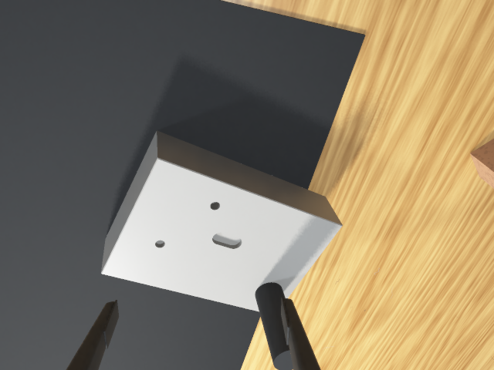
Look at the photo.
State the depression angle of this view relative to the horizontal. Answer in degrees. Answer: 56
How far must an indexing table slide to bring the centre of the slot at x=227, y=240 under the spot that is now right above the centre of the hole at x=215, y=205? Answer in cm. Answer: 2.6
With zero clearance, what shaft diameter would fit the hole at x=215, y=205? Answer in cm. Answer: 0.5
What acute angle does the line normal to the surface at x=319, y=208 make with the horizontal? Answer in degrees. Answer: 0
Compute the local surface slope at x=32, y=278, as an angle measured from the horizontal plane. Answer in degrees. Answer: 0
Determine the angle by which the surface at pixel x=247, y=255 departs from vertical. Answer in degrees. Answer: 90
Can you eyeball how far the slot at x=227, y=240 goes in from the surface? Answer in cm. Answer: 0.3
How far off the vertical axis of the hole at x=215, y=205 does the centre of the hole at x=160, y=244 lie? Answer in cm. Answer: 3.8
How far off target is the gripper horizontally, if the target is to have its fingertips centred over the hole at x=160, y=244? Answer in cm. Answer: 3.5
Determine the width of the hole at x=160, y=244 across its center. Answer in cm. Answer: 0.5
